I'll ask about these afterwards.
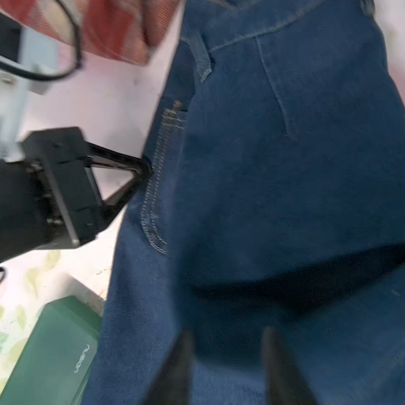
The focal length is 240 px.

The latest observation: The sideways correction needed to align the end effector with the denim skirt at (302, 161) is 6.7 cm to the right.
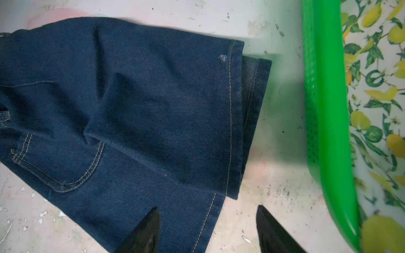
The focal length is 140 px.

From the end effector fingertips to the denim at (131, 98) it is 15.2 cm.
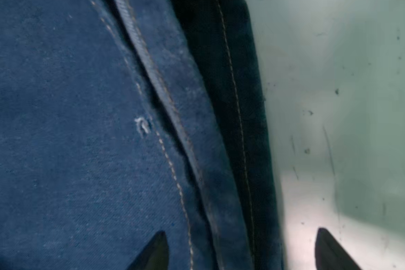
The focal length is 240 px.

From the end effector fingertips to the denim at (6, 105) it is 14.1 cm.
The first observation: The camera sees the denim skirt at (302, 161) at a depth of 19.9 cm.
